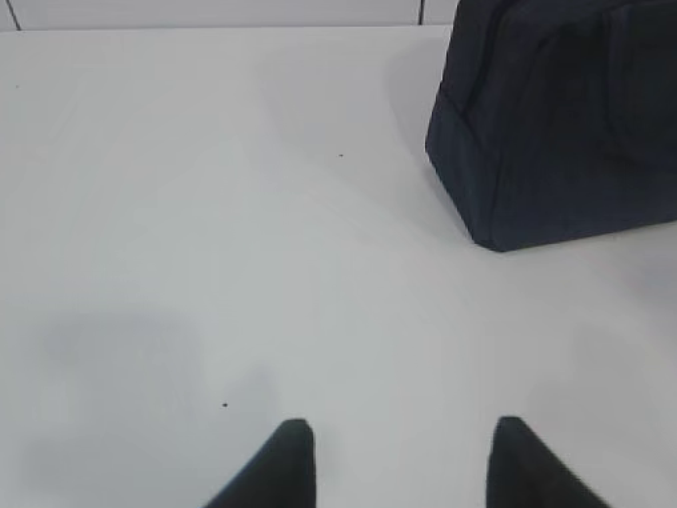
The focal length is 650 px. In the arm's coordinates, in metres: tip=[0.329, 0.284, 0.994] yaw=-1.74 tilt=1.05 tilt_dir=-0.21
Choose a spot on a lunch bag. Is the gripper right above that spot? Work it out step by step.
Lunch bag: at (609, 114)
Going straight down, the gripper lands: below the image
Error right in the image ≈ 0.124 m
Error up in the image ≈ 0.255 m
Image right, in the arm's axes = (cos(yaw), sin(yaw)) = (cos(-1.74), sin(-1.74)) = (-0.168, -0.986)
Image up, in the arm's axes = (-sin(yaw), cos(yaw)) = (0.986, -0.168)
Move = error right · image right + error up · image up = 0.124 · (-0.168, -0.986) + 0.255 · (0.986, -0.168) = (0.231, -0.165) m
New position = tip + move = (0.329, 0.284) + (0.231, -0.165) = (0.560, 0.119) m
Length of the move = √(0.231² + (-0.165)²) = 0.284 m
Lined up (within 0.02 m)? 0.284 ≥ 0.02, so no
